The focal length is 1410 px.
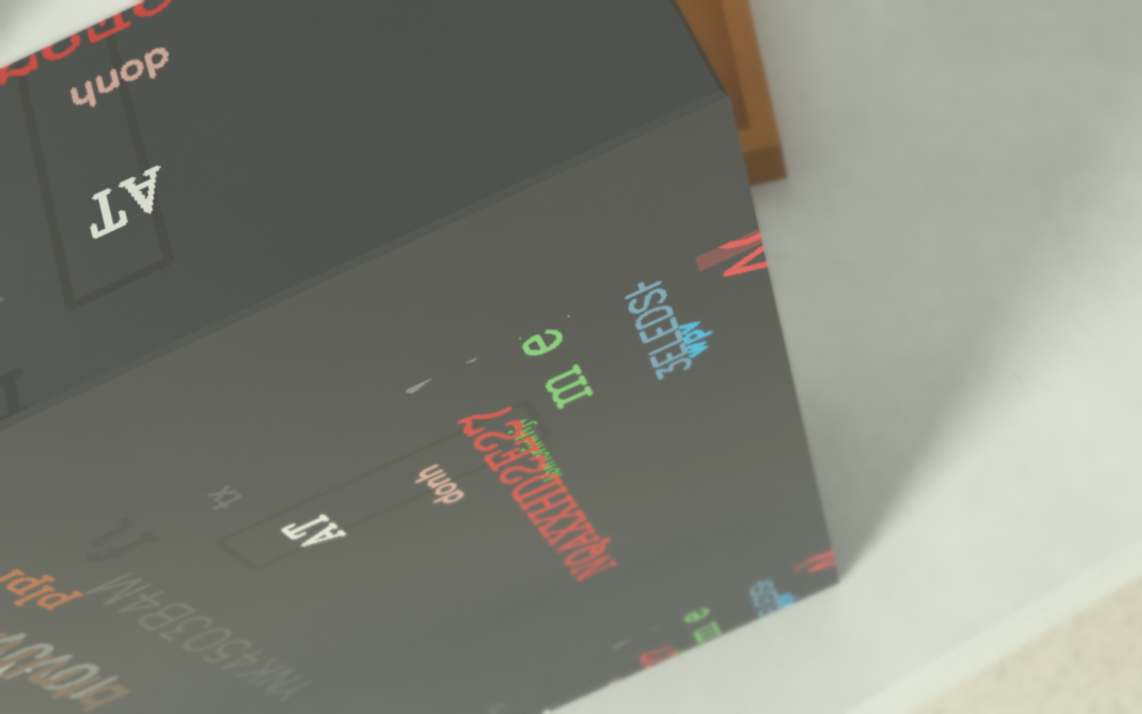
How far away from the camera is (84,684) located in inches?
9.68

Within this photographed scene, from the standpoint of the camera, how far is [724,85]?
423mm

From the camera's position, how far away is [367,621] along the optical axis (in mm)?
267

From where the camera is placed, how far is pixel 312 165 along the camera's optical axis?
183 mm

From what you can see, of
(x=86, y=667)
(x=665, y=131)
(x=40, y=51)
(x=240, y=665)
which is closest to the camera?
(x=665, y=131)

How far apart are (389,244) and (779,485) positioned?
133 millimetres

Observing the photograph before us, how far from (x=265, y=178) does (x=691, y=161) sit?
0.183 ft

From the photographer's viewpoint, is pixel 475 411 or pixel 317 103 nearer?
pixel 317 103

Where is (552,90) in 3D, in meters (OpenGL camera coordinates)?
(-0.002, 0.034, -0.179)

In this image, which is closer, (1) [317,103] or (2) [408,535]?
(1) [317,103]

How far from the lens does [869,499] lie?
0.359 m

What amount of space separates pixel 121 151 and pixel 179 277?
0.080 feet

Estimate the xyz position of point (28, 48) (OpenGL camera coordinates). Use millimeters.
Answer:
(-195, 111, -506)

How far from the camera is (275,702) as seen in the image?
284mm

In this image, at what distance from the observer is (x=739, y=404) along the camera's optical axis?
9.70 inches

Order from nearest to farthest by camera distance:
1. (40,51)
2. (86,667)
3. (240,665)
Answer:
(40,51), (86,667), (240,665)

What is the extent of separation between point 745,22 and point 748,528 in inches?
6.99

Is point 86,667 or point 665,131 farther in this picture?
point 86,667

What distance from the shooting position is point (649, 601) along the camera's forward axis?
0.313 metres

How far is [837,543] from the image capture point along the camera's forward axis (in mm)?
356

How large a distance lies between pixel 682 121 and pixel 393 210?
0.124ft

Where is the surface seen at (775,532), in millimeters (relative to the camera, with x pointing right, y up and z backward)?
(44, -38, -305)

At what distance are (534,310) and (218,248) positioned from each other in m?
0.044
